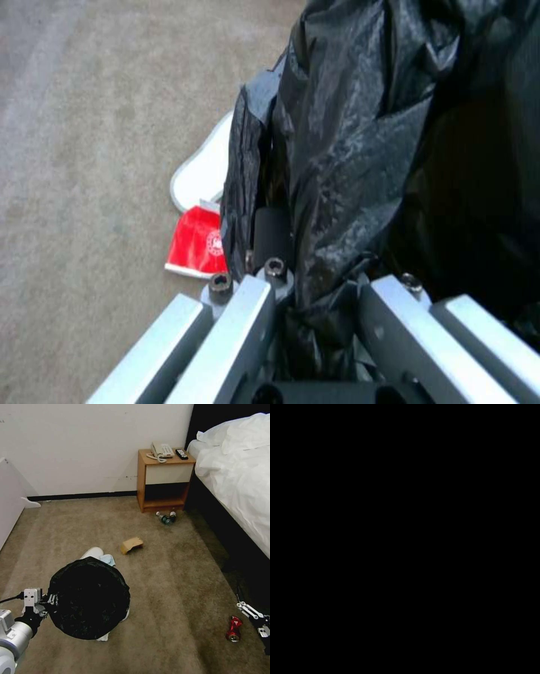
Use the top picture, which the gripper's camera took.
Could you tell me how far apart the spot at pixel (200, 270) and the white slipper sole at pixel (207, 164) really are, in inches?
The spot at pixel (200, 270) and the white slipper sole at pixel (207, 164) sit about 7.0 in from each other.
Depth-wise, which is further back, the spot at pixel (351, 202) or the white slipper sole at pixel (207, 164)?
Of the spot at pixel (351, 202) and the white slipper sole at pixel (207, 164), the one farther from the camera is the white slipper sole at pixel (207, 164).
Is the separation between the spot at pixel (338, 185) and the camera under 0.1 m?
yes
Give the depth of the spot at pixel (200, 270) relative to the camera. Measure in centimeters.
From where the picture was taken, the spot at pixel (200, 270) is about 46.8 cm away.
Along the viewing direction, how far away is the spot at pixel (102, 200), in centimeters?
From the viewpoint of this photo, the spot at pixel (102, 200) is 53.5 cm away.
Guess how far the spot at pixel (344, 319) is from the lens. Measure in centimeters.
Relative to the camera, the spot at pixel (344, 319) sits at a depth of 9.1 cm.
